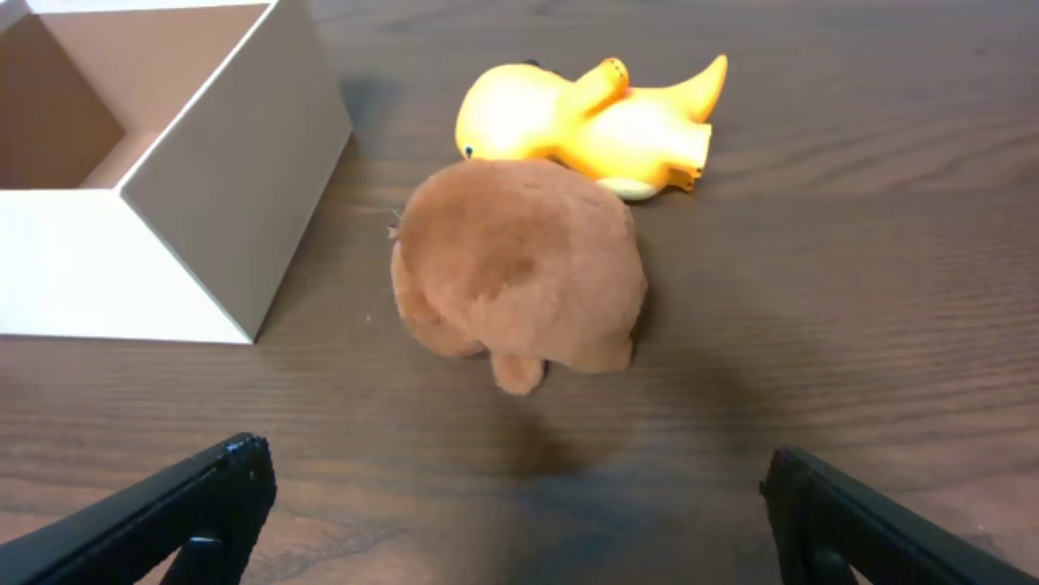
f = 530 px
1. Hey, how wide's the brown plush? (in cm)
10.0 cm
